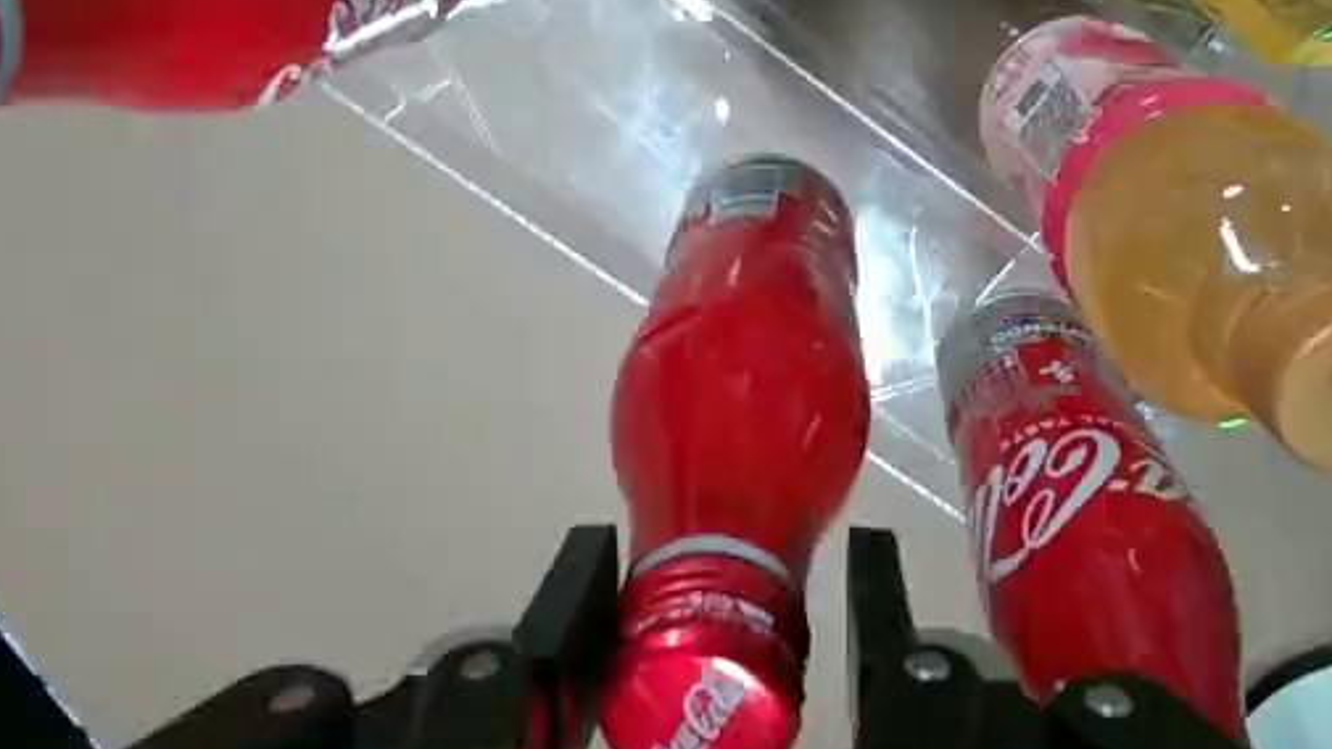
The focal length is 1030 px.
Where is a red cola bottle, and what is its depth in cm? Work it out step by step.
Location: (742, 389)
Edge pixels: (616, 469), (853, 477)
Size in the image = √((853 - 616)² + (477 - 469)²) = 237 px
True size ≈ 3.8 cm
Distance = focal length × true size / size in the image = 1030 × 3.8 / 237 = 16.5 cm
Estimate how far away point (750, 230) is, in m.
0.21
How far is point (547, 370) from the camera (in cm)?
49.4
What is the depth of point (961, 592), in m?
0.53
